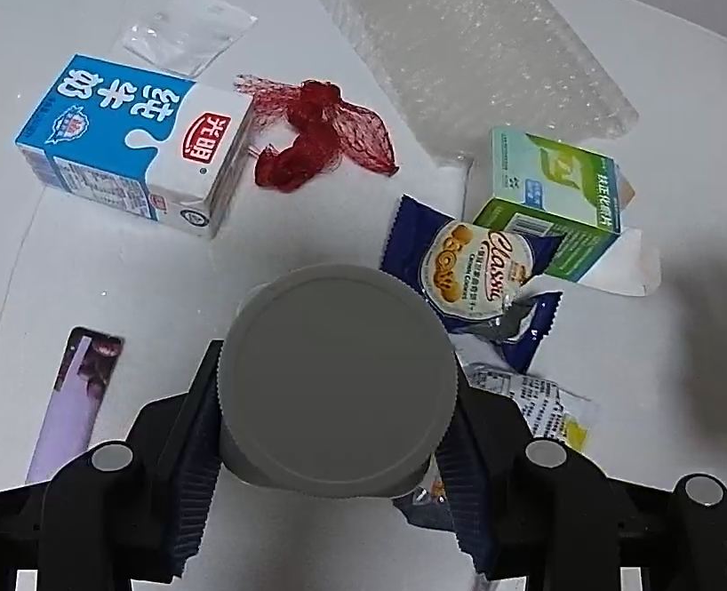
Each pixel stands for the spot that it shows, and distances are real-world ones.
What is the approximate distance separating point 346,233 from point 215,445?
0.628ft

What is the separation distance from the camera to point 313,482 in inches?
3.04

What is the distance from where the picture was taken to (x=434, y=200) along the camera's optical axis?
0.294 m

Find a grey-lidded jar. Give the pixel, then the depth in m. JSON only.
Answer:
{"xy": [336, 379], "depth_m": 0.081}

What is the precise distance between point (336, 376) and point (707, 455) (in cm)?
28.6

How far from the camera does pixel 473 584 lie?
0.221 m

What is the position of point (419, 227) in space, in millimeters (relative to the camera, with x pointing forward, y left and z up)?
(270, -28, 34)

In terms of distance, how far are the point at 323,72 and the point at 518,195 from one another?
0.152m

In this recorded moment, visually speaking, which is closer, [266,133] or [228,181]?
[228,181]

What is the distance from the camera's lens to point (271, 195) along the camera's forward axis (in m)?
0.278

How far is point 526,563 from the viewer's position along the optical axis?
6.9 centimetres

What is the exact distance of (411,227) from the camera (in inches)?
10.68

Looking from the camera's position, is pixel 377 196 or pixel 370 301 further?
pixel 377 196

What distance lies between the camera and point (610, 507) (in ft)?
0.223

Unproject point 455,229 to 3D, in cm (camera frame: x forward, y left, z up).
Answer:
(25.4, -4.3, 3.0)

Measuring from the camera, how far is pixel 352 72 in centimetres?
32.2

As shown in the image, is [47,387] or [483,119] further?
[483,119]

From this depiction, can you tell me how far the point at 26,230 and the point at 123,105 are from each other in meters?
0.085
